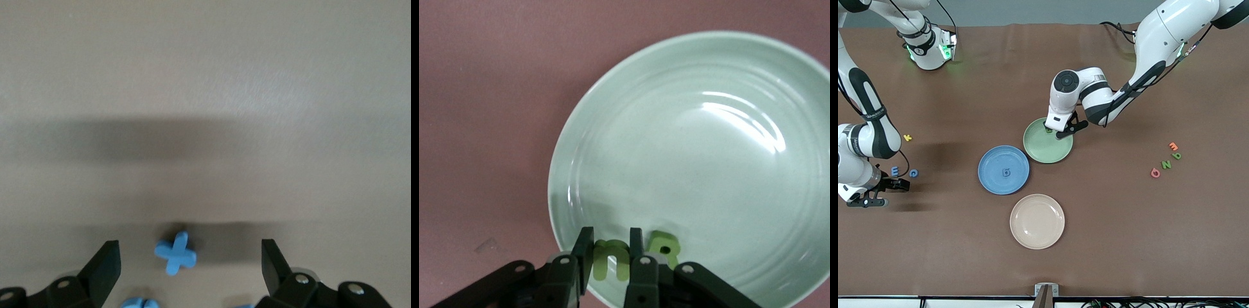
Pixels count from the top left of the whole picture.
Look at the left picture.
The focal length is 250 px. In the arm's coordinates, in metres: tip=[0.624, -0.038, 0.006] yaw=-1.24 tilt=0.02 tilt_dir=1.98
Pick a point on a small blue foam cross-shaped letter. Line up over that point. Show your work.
Small blue foam cross-shaped letter: pixel (175, 252)
Spot straight below the gripper: (191, 237)
Offset right in the picture ~ -0.011 m
Offset up in the picture ~ -0.008 m
Picture right, in the arm's axes = (cos(yaw), sin(yaw)) = (cos(-1.24), sin(-1.24)) = (0.325, -0.946)
Picture up, in the arm's axes = (-sin(yaw), cos(yaw)) = (0.946, 0.325)
Move = offset right * picture right + offset up * picture up = -0.011 * (0.325, -0.946) + (-0.008) * (0.946, 0.325) = (-0.011, 0.008) m
Target = tip + move = (0.624, -0.038) + (-0.011, 0.008) = (0.613, -0.030) m
Distance to move = sqrt((-0.011)**2 + 0.008**2) = 0.014 m
Lined up before the move (within 0.02 m)? 0.014 < 0.02, so yes
